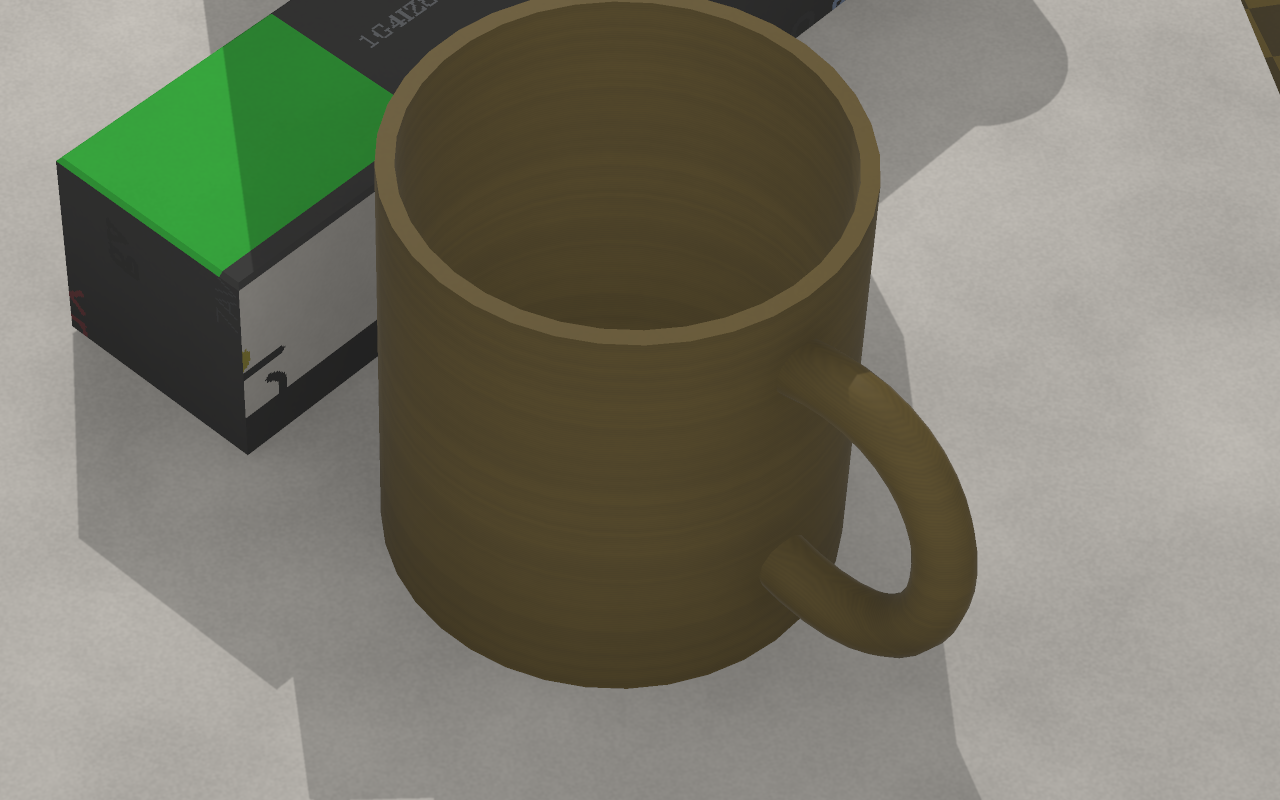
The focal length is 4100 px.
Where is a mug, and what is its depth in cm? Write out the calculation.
Location: (654, 438)
Opposite edges: (378, 367), (866, 311)
Apparent span = √((866 − 378)² + (367 − 311)²) = 491 px
Actual span ≈ 7.6 cm
Distance = focal length × actual span / apparent span = 4100 × 7.6 / 491 = 63.5 cm
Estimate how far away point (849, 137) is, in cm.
62.9
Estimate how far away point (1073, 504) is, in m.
0.683
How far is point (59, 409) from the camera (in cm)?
68.9
